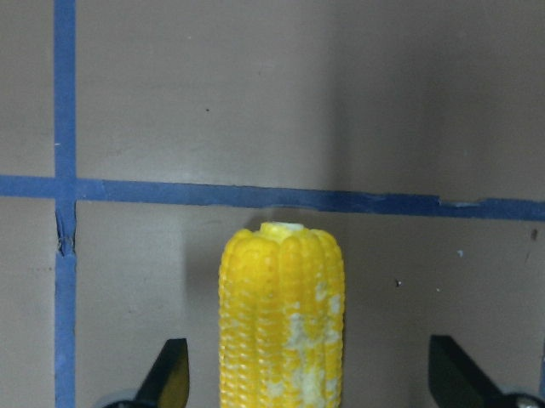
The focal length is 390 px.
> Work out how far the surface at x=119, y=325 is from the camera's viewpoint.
192 mm.
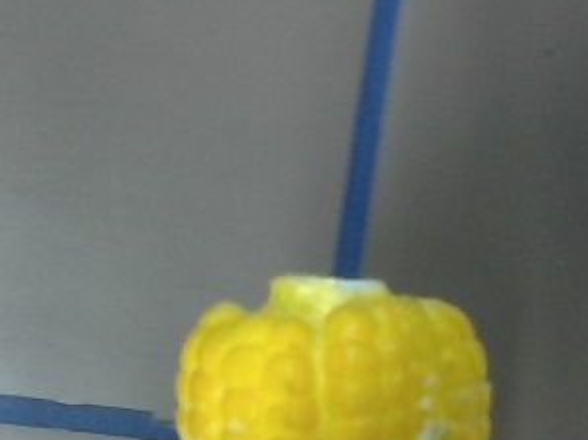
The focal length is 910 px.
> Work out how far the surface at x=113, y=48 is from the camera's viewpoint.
330 mm.
